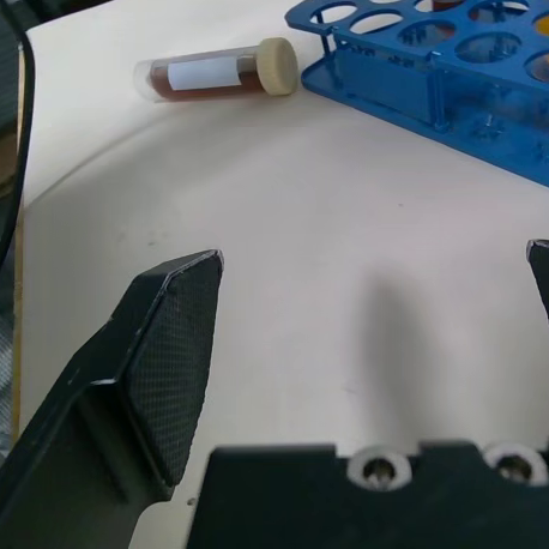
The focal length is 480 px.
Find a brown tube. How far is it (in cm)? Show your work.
Pixel: (213, 72)
Opposite edges: (215, 52), (217, 98)
Apparent size = √((217 - 215)² + (98 - 52)²) = 46 px
Actual size ≈ 2.9 cm
Depth = focal length × actual size / apparent size = 480 × 2.9 / 46 = 30.3 cm
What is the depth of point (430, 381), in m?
0.152
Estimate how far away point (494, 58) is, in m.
0.201
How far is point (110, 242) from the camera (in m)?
0.243
